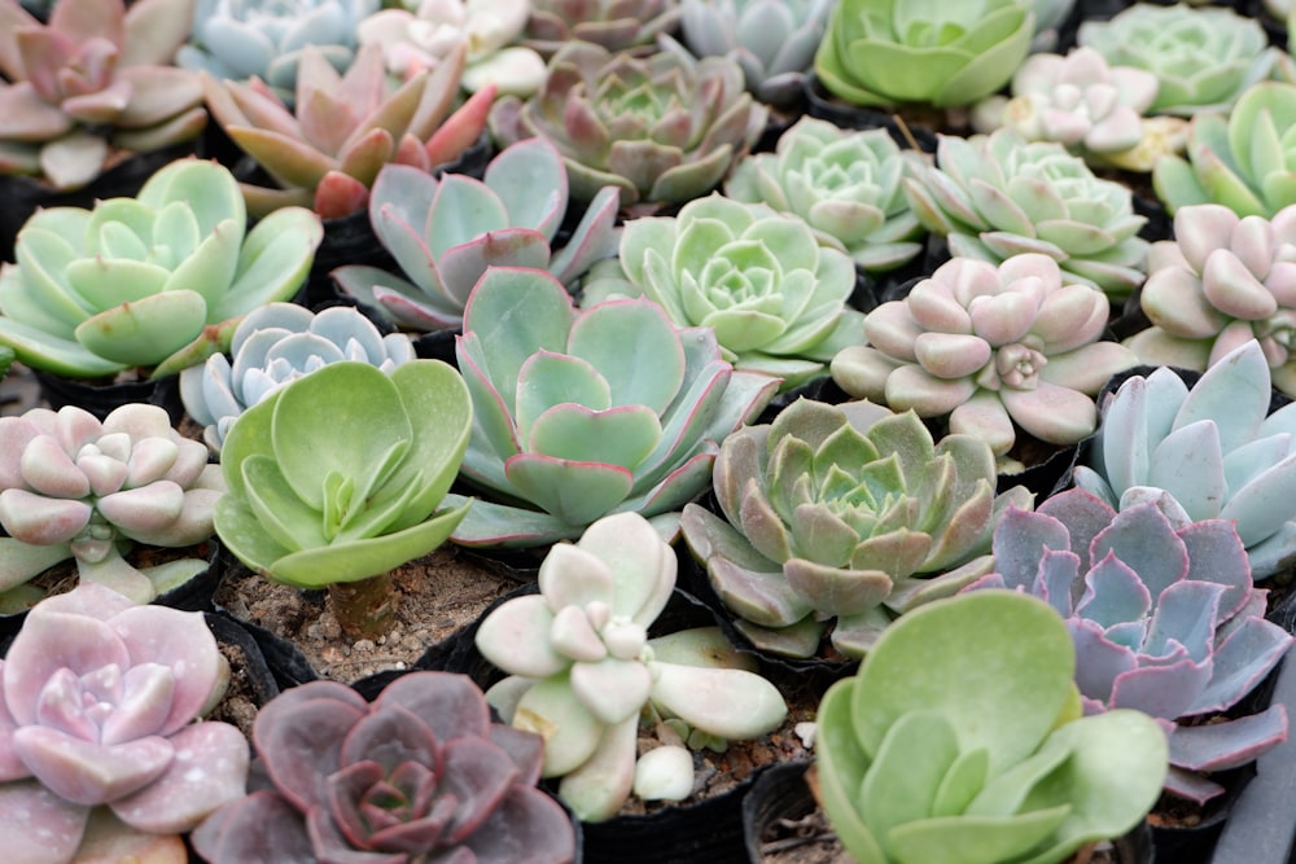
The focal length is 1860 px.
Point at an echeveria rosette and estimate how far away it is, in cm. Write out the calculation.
Position in the image: (844, 523)
Opposite edges: (696, 557), (1023, 487)
Size in pixels = sqrt((1023 - 696)^2 + (557 - 487)^2) = 334 px
Real size: about 8.0 cm
Distance = focal length * real size / size in pixels = 1860 * 8.0 / 334 = 44.6 cm
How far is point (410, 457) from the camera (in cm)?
44.4
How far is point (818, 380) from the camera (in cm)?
51.7
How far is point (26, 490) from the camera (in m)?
0.448
